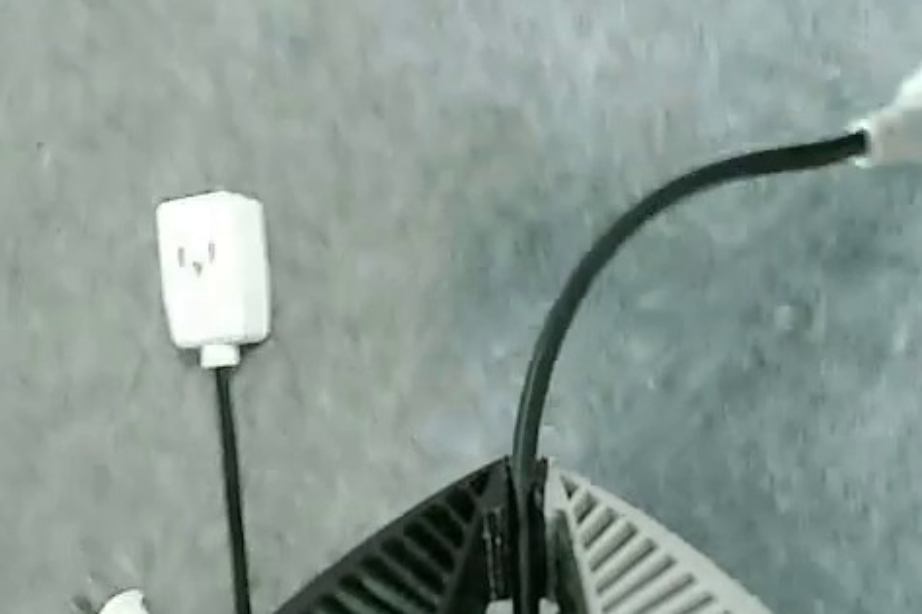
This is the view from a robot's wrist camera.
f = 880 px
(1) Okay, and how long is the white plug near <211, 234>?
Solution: about 55 millimeters
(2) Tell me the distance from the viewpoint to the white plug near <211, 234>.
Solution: about 284 millimeters
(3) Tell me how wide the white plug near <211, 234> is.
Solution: about 33 millimeters
